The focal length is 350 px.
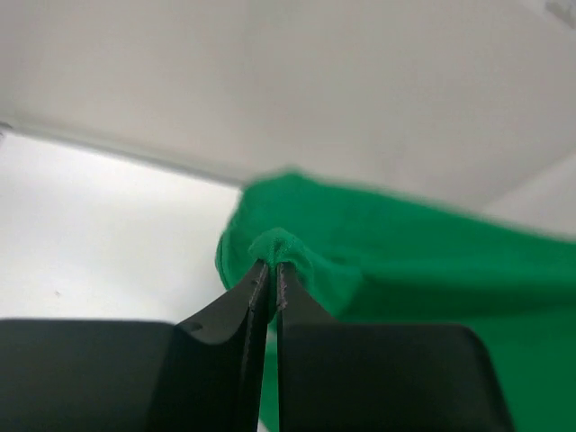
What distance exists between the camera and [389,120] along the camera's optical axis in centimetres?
67.0

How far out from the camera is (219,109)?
62.4 cm

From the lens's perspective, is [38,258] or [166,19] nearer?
[166,19]

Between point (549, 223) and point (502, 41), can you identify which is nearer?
point (502, 41)

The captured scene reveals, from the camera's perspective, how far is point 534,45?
21.64 inches

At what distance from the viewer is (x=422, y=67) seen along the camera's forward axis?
57.1 centimetres

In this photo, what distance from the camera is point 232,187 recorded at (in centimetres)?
78.7

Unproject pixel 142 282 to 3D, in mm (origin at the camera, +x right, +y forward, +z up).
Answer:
(-245, 594, -106)

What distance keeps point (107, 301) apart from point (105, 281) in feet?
0.115

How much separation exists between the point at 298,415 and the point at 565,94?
0.830 meters

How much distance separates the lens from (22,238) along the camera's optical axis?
544mm

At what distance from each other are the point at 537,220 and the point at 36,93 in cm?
107.7

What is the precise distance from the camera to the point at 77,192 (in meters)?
0.622

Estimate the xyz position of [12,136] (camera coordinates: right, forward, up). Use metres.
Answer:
(-0.488, 0.619, 0.147)

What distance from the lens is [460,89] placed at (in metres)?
0.614

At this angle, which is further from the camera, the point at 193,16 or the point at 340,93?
the point at 340,93

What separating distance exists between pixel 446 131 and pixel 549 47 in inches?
8.01
